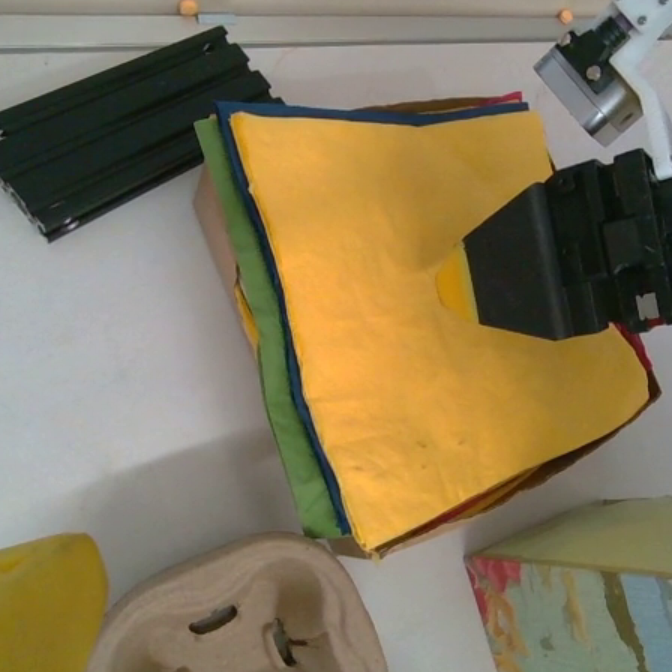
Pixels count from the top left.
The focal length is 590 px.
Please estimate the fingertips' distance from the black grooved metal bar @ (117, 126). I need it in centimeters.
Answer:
28.8 cm
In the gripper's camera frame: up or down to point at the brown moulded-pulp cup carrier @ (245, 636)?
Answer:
down
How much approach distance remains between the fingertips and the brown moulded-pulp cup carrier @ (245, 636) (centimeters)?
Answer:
10.9 cm
